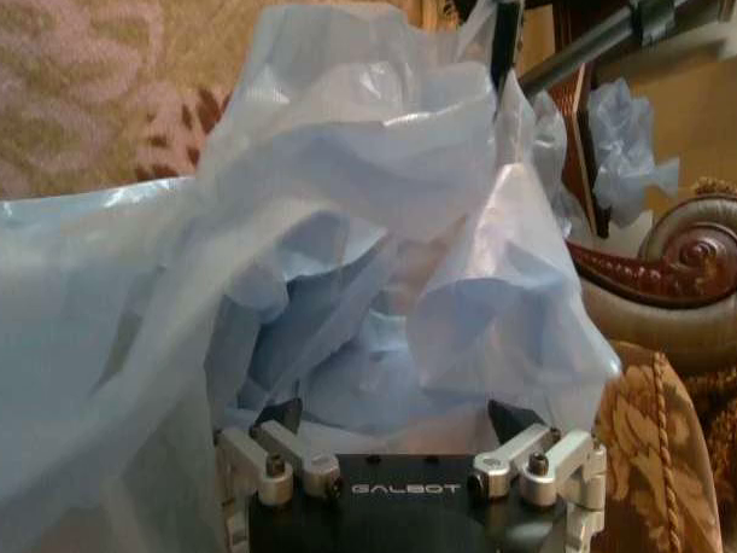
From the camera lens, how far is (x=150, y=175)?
421mm

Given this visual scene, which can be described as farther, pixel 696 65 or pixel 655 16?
pixel 696 65

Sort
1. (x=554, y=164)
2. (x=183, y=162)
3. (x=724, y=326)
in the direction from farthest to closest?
(x=554, y=164) > (x=724, y=326) > (x=183, y=162)

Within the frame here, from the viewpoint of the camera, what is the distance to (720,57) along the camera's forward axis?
185.5 cm

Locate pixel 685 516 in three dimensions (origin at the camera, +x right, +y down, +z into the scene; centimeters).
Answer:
(48.3, 27.3, 58.6)

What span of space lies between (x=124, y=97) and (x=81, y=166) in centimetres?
7.1

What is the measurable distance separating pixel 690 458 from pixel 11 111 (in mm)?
936

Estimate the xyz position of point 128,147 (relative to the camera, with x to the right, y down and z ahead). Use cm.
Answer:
(-24.7, -9.9, 40.6)

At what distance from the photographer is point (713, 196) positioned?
834 millimetres

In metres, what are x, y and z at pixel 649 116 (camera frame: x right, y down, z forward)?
(1.002, -0.427, 1.387)

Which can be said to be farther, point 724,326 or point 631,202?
point 631,202

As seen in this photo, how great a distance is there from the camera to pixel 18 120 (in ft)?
1.115

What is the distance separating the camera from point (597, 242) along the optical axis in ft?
4.888

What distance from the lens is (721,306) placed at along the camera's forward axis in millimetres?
741

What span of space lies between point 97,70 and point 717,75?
8.279 ft

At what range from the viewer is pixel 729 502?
69.6cm

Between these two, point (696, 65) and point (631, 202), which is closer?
point (631, 202)

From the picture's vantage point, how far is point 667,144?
2074 millimetres

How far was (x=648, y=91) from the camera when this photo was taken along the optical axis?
2.009 meters

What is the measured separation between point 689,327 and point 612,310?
13.3 centimetres

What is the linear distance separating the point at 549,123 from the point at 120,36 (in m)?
1.189

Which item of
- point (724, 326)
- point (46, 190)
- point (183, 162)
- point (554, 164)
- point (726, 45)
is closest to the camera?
point (46, 190)

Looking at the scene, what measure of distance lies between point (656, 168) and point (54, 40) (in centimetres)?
161.2
